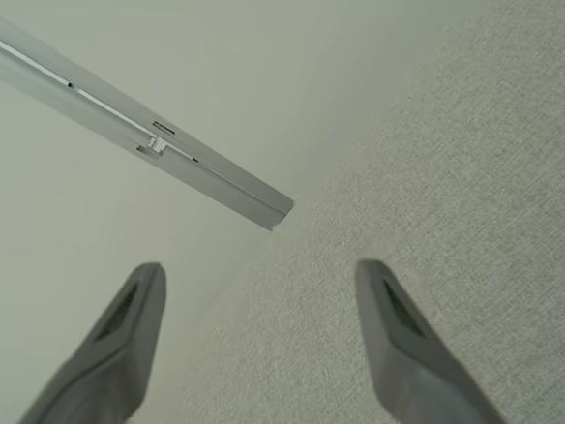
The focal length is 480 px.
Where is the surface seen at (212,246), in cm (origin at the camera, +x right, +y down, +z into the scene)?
(-12.6, 6.2, 84.5)

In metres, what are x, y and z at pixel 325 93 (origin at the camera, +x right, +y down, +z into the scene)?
(0.063, -0.176, 0.727)

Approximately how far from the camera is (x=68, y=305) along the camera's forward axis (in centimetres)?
88.0

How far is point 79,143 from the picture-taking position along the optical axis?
731mm

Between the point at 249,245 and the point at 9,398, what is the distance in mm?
669

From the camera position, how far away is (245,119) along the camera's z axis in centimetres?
73.6

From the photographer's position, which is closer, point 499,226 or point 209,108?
point 499,226

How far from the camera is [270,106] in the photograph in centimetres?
73.1

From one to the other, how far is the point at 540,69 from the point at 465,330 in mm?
151

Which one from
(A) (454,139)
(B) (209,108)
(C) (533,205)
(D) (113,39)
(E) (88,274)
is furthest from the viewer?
(E) (88,274)

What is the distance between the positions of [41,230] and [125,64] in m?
0.334

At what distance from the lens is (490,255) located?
23.0cm

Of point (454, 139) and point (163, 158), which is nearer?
point (454, 139)

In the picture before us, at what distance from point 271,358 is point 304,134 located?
47.5 cm

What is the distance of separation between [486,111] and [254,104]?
18.81 inches

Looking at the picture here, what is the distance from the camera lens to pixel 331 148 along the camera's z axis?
0.771 metres

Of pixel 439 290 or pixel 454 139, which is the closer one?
pixel 439 290

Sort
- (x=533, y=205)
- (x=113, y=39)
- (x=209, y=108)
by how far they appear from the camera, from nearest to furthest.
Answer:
(x=533, y=205) → (x=113, y=39) → (x=209, y=108)

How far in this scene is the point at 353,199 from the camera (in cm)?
36.5

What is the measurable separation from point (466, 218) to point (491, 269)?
1.48 inches

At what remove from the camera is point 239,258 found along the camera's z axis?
2.819 ft

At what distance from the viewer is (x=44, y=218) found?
0.787 metres

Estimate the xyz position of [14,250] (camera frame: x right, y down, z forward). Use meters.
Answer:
(-0.480, 0.068, 0.811)
